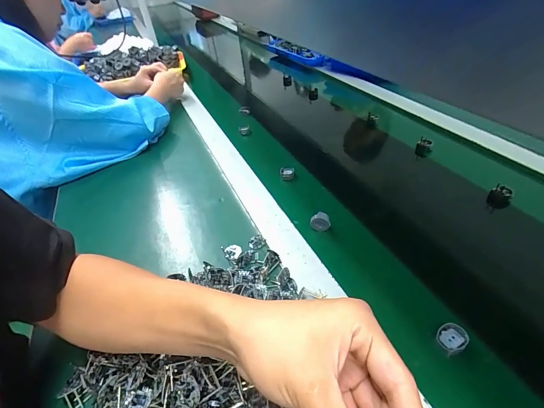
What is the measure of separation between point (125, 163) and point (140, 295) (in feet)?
1.555

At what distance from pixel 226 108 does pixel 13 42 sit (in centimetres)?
53.5

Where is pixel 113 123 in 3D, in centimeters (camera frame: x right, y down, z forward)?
(-32.6, -16.6, 62.3)

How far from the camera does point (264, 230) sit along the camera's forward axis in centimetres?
45.6

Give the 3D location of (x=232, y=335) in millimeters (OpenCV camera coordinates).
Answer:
(-25, 85, 195)

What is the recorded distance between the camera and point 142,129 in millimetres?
653

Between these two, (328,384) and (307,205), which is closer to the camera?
(328,384)

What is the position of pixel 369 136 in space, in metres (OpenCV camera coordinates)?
(0.469, -0.325, 1.447)

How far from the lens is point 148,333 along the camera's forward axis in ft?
0.799

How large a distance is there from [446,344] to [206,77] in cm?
116.1

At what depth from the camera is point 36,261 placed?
257mm

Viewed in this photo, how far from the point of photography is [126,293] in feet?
0.865

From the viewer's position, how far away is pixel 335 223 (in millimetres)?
457

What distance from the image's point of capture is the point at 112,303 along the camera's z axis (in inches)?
10.43

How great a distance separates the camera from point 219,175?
568 millimetres

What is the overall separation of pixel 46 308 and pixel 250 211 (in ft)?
0.941

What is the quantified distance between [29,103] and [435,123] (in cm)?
79.6

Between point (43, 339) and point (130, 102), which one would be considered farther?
point (130, 102)

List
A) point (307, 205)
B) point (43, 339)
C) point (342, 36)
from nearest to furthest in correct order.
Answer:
1. point (43, 339)
2. point (307, 205)
3. point (342, 36)

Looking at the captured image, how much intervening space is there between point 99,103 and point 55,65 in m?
0.092

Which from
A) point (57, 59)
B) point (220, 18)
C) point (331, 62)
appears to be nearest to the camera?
point (57, 59)

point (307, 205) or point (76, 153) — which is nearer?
point (307, 205)

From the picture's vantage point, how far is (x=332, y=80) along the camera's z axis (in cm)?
98.4
